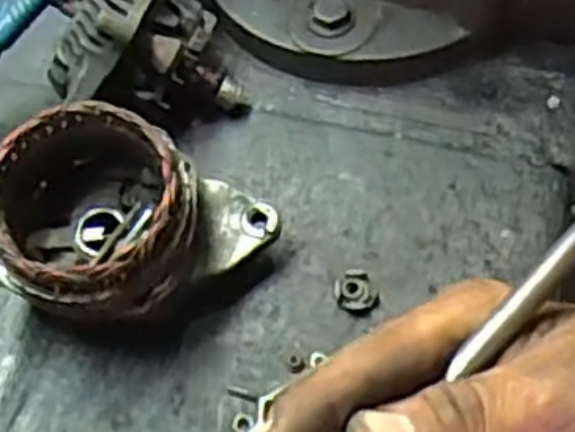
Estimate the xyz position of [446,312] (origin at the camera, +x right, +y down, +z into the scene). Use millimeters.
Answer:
(47, 28, 287)

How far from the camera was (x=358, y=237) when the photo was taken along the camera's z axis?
2.015ft

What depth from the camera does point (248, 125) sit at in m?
0.672

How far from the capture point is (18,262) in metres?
0.497

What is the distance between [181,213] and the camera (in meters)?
0.524

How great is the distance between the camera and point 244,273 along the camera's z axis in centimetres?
60.0

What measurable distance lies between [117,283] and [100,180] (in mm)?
108

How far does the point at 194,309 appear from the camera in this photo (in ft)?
1.937

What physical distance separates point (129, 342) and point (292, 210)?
0.443ft

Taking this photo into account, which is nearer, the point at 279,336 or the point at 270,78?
the point at 279,336

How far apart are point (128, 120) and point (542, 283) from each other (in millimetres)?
310

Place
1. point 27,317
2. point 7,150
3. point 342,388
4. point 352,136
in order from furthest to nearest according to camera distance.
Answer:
1. point 352,136
2. point 27,317
3. point 7,150
4. point 342,388

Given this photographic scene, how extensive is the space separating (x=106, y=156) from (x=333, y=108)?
0.574ft

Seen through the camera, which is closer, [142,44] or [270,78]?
[142,44]

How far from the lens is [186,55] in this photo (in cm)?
61.9

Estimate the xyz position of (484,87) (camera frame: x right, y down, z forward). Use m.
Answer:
(0.139, -0.091, 0.673)

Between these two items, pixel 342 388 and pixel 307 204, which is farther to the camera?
pixel 307 204

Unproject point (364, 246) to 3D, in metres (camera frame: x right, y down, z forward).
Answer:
(0.049, 0.019, 0.611)

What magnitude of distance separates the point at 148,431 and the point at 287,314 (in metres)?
0.107

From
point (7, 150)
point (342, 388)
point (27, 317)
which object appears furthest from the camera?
point (27, 317)

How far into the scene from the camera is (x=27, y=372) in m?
0.572

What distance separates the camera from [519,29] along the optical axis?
2.218 feet

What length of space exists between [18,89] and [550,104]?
0.394 metres
